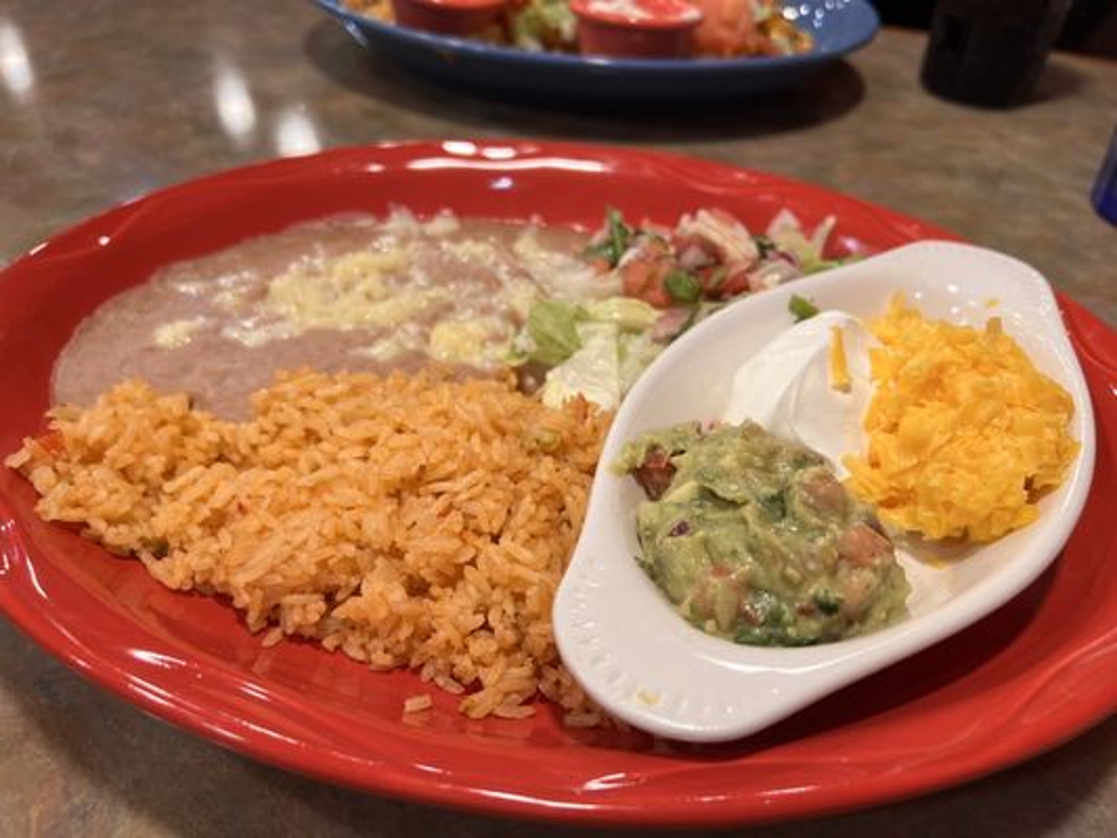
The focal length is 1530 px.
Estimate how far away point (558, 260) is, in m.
0.52
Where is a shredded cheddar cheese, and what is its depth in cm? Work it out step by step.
Pixel: (958, 430)
Edges: (898, 298), (1004, 533)
Span in the image = √((1004 − 898)² + (533 − 298)²) = 258 px
Actual span ≈ 6.5 cm
Distance = focal length × actual span / span in the image = 1530 × 6.5 / 258 = 38.5 cm
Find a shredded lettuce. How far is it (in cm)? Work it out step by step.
Pixel: (587, 369)
Edges: (560, 405), (617, 329)
Span in the image = √((617 − 560)² + (405 − 329)²) = 95 px
Actual span ≈ 2.8 cm
Distance = focal length × actual span / span in the image = 1530 × 2.8 / 95 = 45.1 cm
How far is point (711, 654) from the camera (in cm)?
33.1
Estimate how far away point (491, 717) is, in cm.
35.7
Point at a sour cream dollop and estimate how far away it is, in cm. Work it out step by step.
Pixel: (807, 388)
Edges: (730, 422), (870, 342)
Span in the image = √((870 − 730)² + (422 − 342)²) = 161 px
Actual span ≈ 4.3 cm
Distance = focal length × actual span / span in the image = 1530 × 4.3 / 161 = 40.9 cm
